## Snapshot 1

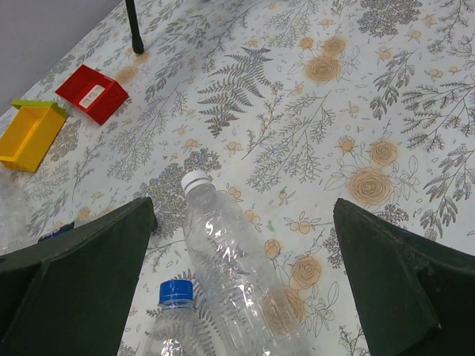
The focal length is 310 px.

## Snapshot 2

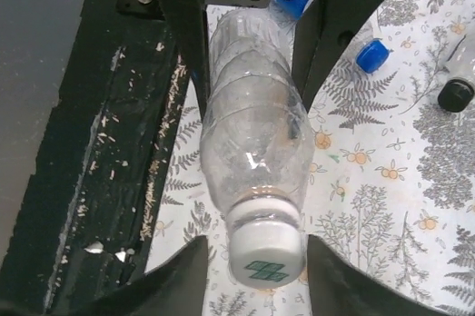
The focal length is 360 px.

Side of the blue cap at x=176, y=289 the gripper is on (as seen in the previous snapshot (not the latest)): right
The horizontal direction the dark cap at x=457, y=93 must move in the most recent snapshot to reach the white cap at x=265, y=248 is left.
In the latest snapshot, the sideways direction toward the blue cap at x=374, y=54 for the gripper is right.
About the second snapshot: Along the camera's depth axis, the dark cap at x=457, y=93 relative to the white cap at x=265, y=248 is farther.
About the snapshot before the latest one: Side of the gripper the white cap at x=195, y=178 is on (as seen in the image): left
